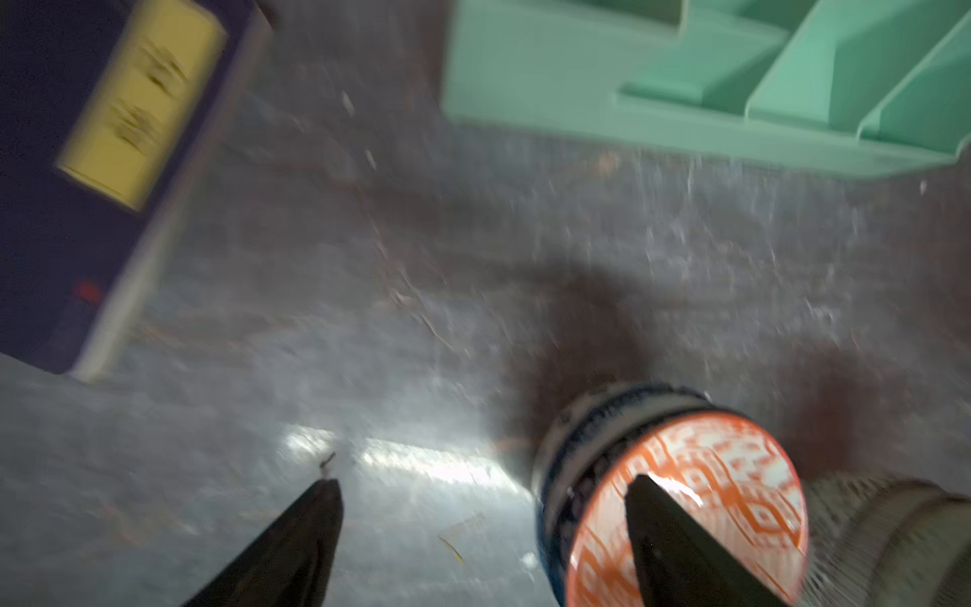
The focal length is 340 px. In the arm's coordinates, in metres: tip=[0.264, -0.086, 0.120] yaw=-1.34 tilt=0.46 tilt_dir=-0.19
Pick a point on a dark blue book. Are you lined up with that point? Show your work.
Dark blue book: pixel (78, 183)
Spot straight below the gripper: (444, 382)
Gap right in the picture ~ -0.168 m
Gap up in the picture ~ 0.098 m
Picture right, in the arm's axes = (cos(yaw), sin(yaw)) = (cos(-1.34), sin(-1.34)) = (0.229, -0.973)
Picture up, in the arm's axes = (-sin(yaw), cos(yaw)) = (0.973, 0.229)
Move = gap right * picture right + gap up * picture up = -0.168 * (0.229, -0.973) + 0.098 * (0.973, 0.229) = (0.057, 0.186) m
Goal = tip + move = (0.264, -0.086) + (0.057, 0.186) = (0.321, 0.100) m
Length of the move = sqrt(0.057**2 + 0.186**2) = 0.195 m
Lined up (within 0.02 m)? 0.195 >= 0.02, so no
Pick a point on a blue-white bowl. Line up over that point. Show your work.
Blue-white bowl: pixel (578, 436)
Spot straight below the gripper: (444, 382)
Gap right in the picture ~ 0.053 m
Gap up in the picture ~ -0.009 m
Picture right, in the arm's axes = (cos(yaw), sin(yaw)) = (cos(-1.34), sin(-1.34)) = (0.229, -0.973)
Picture up, in the arm's axes = (-sin(yaw), cos(yaw)) = (0.973, 0.229)
Move = gap right * picture right + gap up * picture up = 0.053 * (0.229, -0.973) + (-0.009) * (0.973, 0.229) = (0.003, -0.054) m
Goal = tip + move = (0.264, -0.086) + (0.003, -0.054) = (0.267, -0.140) m
Length of the move = sqrt(0.003**2 + (-0.054)**2) = 0.054 m
Lined up already (within 0.02 m)? 0.054 >= 0.02, so no
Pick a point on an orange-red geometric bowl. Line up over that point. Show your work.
Orange-red geometric bowl: pixel (698, 488)
Spot straight below the gripper: (444, 382)
Gap right in the picture ~ 0.100 m
Gap up in the picture ~ -0.028 m
Picture right, in the arm's axes = (cos(yaw), sin(yaw)) = (cos(-1.34), sin(-1.34)) = (0.229, -0.973)
Picture up, in the arm's axes = (-sin(yaw), cos(yaw)) = (0.973, 0.229)
Move = gap right * picture right + gap up * picture up = 0.100 * (0.229, -0.973) + (-0.028) * (0.973, 0.229) = (-0.004, -0.104) m
Goal = tip + move = (0.264, -0.086) + (-0.004, -0.104) = (0.260, -0.190) m
Length of the move = sqrt((-0.004)**2 + (-0.104)**2) = 0.104 m
Lined up already (within 0.02 m)? 0.104 >= 0.02, so no
